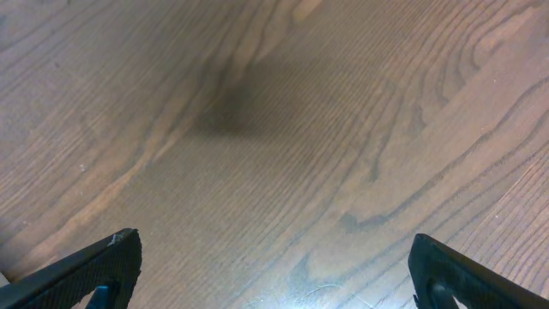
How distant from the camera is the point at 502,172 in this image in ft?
0.90

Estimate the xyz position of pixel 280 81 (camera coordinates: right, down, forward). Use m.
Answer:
(0.010, -0.079, 0.307)

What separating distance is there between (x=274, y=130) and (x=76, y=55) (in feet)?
0.85

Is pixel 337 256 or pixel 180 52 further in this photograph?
pixel 180 52

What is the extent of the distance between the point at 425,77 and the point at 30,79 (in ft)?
1.50

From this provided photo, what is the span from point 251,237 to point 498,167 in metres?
0.26

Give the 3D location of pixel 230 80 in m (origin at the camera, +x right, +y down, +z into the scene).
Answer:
(-0.047, -0.082, 0.312)

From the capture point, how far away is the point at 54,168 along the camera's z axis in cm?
30.9

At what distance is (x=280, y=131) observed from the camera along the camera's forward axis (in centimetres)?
29.7

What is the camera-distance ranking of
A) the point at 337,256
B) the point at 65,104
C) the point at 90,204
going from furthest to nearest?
the point at 65,104
the point at 90,204
the point at 337,256

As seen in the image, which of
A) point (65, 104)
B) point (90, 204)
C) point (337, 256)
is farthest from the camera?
point (65, 104)

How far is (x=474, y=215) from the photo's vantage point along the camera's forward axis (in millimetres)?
269

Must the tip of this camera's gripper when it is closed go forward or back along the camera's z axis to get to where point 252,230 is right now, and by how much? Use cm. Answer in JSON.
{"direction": "forward", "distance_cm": 18.6}

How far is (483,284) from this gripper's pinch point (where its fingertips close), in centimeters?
5.8

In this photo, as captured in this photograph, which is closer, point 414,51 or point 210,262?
point 210,262

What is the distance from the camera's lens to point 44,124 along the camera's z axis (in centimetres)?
32.0

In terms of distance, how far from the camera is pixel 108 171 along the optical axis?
0.30 m

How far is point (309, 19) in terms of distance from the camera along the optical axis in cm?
31.8

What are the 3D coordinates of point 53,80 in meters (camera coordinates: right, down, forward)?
(-0.261, -0.087, 0.330)

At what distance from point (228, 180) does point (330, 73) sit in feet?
0.53

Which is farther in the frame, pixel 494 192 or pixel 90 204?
pixel 90 204

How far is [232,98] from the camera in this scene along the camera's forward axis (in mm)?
308

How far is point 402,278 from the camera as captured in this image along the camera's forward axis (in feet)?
0.86

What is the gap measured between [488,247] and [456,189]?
0.06 metres

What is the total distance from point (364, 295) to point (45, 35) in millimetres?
472

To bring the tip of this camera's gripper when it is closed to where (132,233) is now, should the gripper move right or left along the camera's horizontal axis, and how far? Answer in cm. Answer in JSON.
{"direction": "left", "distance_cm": 4.6}

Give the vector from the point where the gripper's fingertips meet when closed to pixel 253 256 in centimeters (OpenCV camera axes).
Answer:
(-1.8, 6.7, 18.2)
